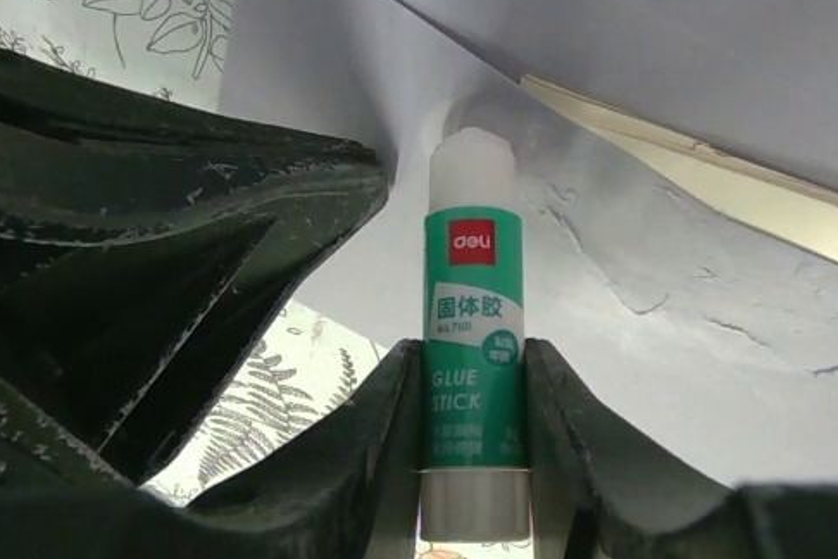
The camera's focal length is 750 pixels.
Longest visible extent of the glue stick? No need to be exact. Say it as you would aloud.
Eight centimetres.
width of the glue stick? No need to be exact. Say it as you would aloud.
Two centimetres.
